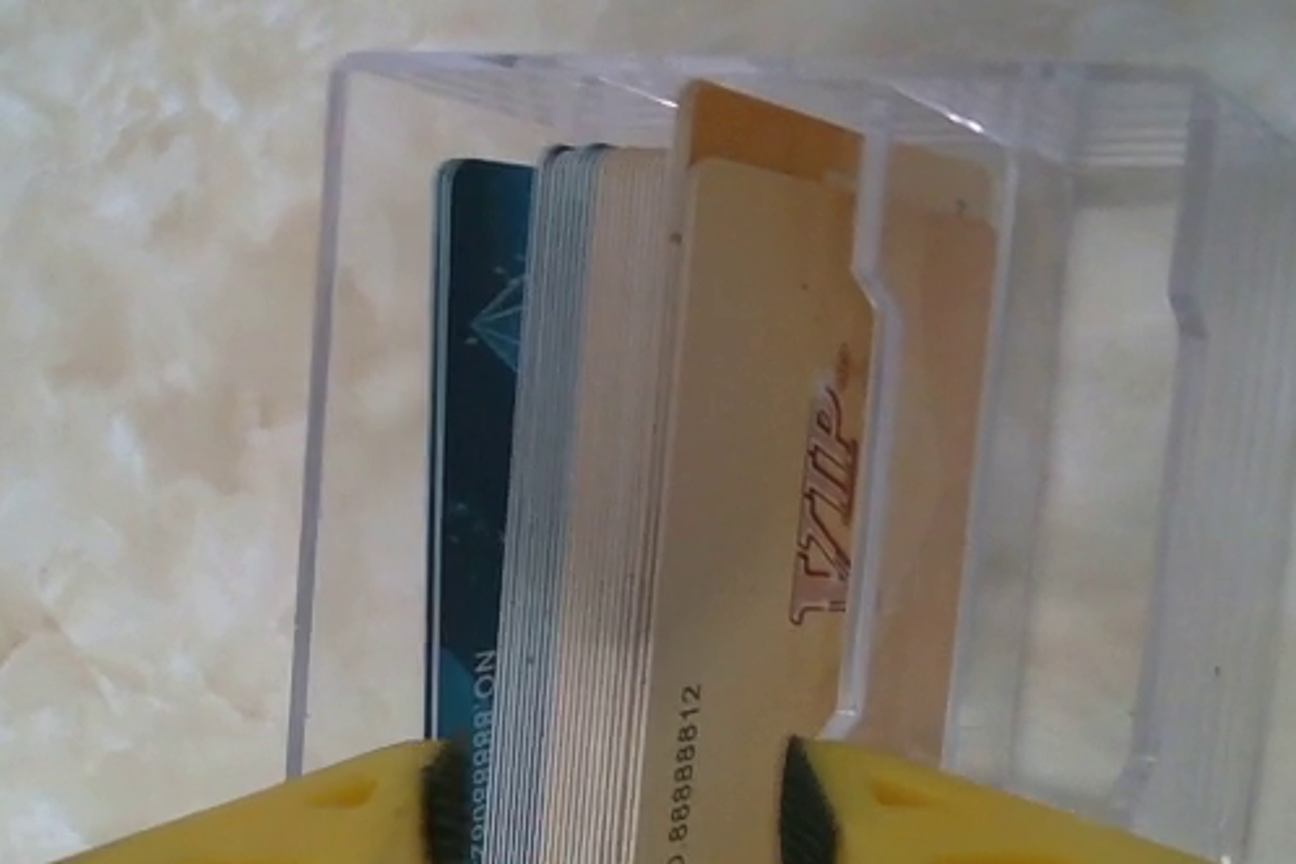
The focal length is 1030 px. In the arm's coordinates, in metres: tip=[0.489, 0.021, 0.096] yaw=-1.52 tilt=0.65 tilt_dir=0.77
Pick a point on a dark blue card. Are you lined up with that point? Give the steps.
Dark blue card: pixel (480, 196)
Where the gripper would land if lowered straight down: (642, 777)
Error right in the image ≈ -0.018 m
Error up in the image ≈ 0.057 m
Image right, in the arm's axes = (cos(yaw), sin(yaw)) = (cos(-1.52), sin(-1.52)) = (0.051, -0.999)
Image up, in the arm's axes = (-sin(yaw), cos(yaw)) = (0.999, 0.051)
Move = error right × image right + error up × image up = -0.018 × (0.051, -0.999) + 0.057 × (0.999, 0.051) = (0.056, 0.021) m
New position = tip + move = (0.489, 0.021) + (0.056, 0.021) = (0.545, 0.042) m
Distance to move = √(0.056² + 0.021²) = 0.060 m
Lined up (within 0.02 m)? 0.060 ≥ 0.02, so no
